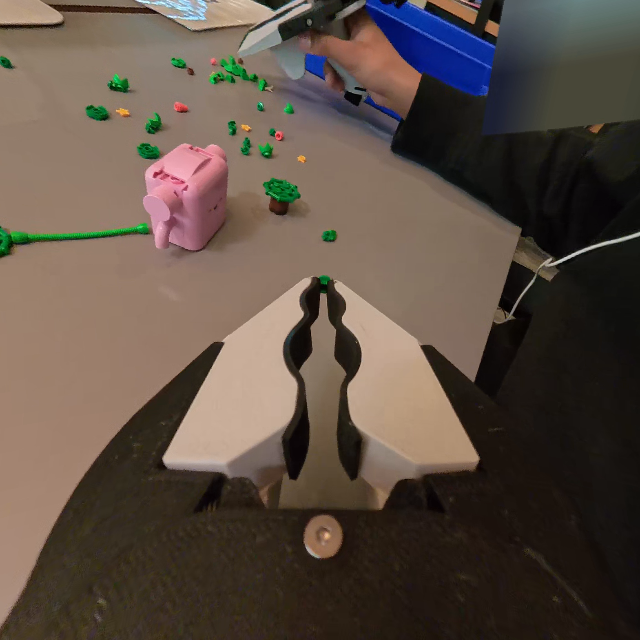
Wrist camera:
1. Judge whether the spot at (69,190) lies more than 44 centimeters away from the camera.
No
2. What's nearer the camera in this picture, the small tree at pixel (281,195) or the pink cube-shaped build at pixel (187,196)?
The pink cube-shaped build
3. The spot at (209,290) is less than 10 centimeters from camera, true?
No
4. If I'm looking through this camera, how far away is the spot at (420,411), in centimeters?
7.5 centimeters
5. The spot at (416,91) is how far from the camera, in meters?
0.365 meters
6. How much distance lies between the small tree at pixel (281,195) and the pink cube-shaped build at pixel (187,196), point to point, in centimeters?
8.5 centimeters
